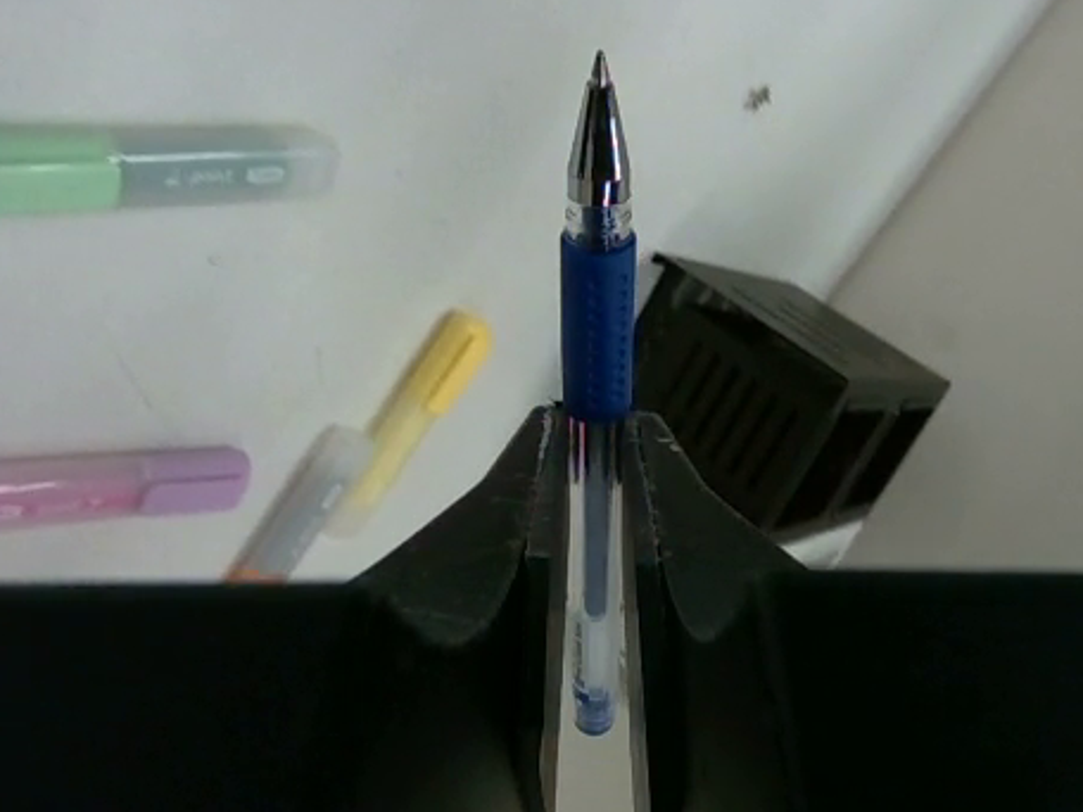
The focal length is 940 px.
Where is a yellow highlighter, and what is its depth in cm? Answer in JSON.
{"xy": [454, 352], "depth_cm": 41.1}
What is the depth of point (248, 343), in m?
0.341
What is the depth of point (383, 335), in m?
0.390
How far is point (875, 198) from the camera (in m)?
0.688
